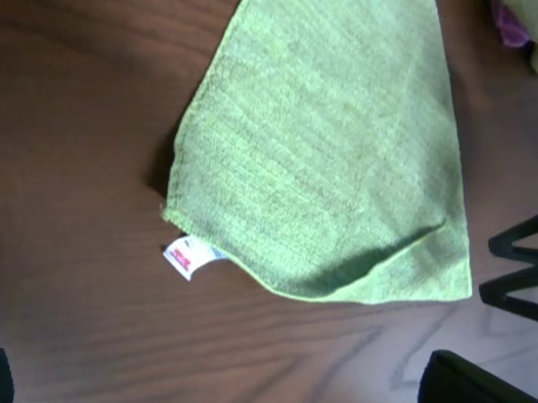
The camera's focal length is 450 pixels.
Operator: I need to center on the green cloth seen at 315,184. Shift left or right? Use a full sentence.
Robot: To reach the green cloth seen at 315,184, the hand has to go right.
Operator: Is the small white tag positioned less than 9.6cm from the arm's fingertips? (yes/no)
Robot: No.
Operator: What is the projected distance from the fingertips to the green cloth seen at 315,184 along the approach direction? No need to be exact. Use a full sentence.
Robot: In the pointing direction, the distance still to close between the jaws and the green cloth seen at 315,184 is 22cm.
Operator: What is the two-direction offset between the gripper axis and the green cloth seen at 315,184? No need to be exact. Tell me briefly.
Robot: Shift 7cm to the right and 5cm down.
